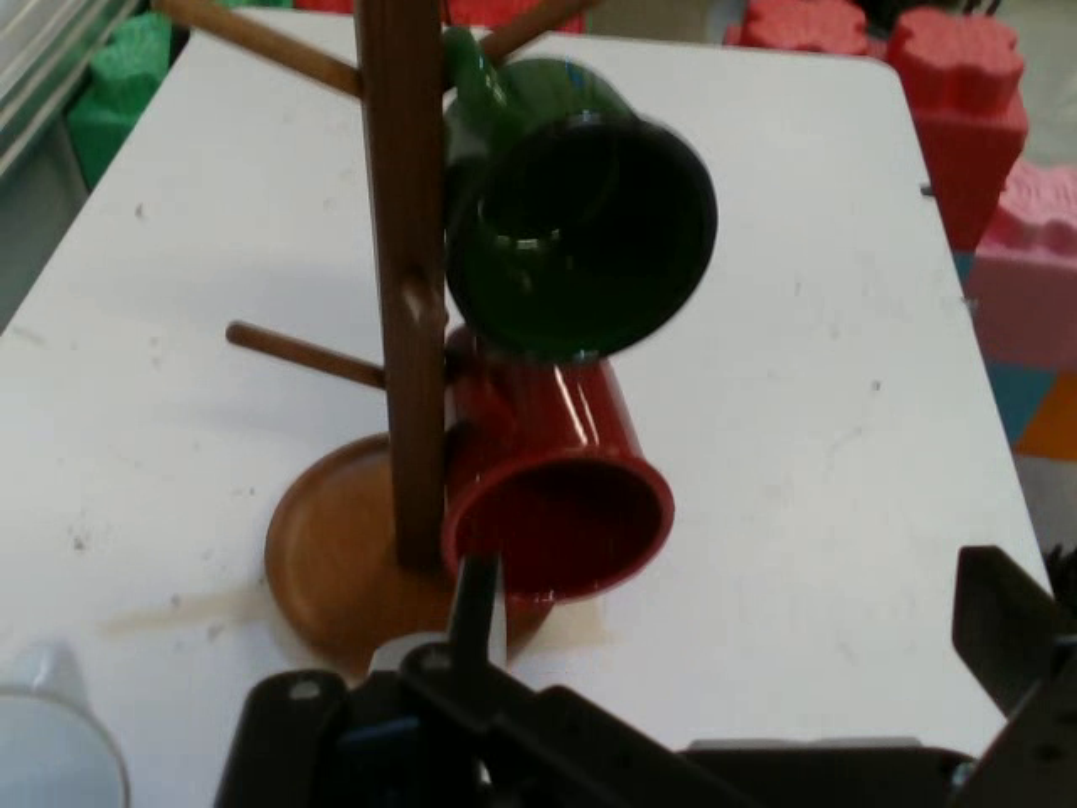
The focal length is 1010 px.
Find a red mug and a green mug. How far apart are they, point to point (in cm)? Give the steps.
Red mug: pixel (551, 487), depth ≈ 50.1 cm
Green mug: pixel (581, 211), depth ≈ 40.8 cm
Difference in the image plane ≈ 11.9 cm
Depth difference = 50.1 - 40.8 = 9.3 cm
Distance = sqrt(difference in the image plane^2 + depth difference^2) = sqrt(11.9^2 + 9.3^2) = 15.1 cm
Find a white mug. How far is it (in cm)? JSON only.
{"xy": [61, 761], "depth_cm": 38.5}
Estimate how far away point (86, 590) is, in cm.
49.5
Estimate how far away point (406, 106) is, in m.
0.306
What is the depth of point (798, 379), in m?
0.616
